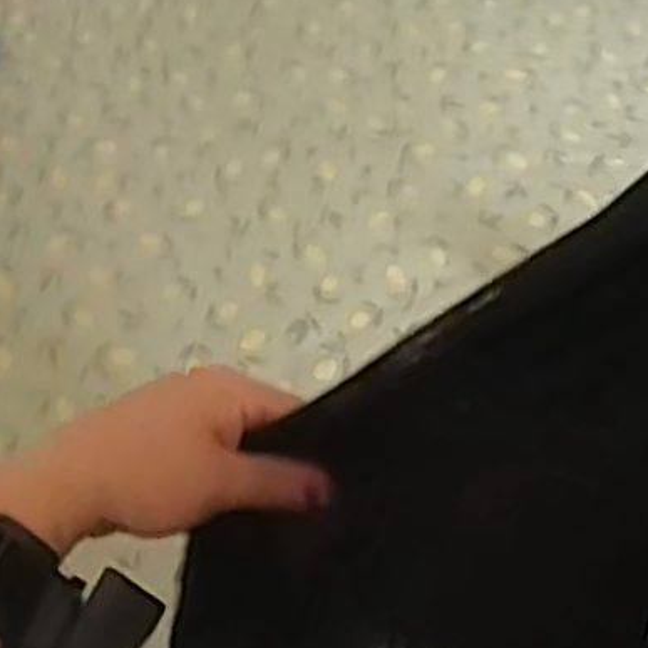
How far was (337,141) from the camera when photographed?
121.1 cm

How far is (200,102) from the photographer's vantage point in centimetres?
125.3

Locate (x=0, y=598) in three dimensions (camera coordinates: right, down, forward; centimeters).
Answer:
(-11.9, 10.0, 40.2)

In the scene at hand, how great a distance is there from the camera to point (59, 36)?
129.5cm

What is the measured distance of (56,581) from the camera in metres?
0.426

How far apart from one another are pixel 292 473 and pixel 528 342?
0.128 meters

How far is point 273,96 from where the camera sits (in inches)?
49.50

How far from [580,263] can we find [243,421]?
16.4cm

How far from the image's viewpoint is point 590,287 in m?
0.344

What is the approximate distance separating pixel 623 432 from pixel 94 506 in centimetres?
19.4

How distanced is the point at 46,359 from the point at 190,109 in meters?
0.393

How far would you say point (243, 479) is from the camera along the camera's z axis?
17.47 inches

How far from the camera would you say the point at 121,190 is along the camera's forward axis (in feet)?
3.737

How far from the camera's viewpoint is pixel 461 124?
4.098 ft

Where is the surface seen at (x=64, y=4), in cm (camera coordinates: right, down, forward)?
(-33.3, -41.0, 133.6)

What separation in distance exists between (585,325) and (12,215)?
849 mm

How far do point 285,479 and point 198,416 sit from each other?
45 millimetres

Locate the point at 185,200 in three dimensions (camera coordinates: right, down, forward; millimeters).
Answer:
(-147, -131, 1137)
